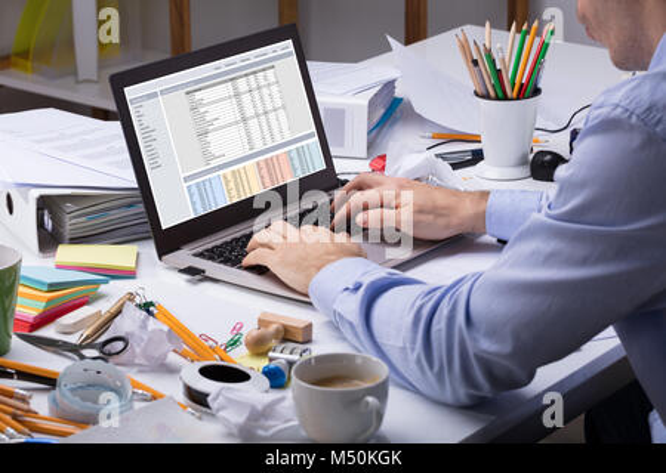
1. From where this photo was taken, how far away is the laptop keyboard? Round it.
191 cm
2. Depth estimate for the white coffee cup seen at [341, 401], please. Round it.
147 cm
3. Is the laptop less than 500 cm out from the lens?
yes
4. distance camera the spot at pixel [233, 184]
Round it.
196 cm
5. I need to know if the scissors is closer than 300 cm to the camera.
yes
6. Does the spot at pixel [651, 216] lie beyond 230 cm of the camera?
no
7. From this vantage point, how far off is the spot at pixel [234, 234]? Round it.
193 cm
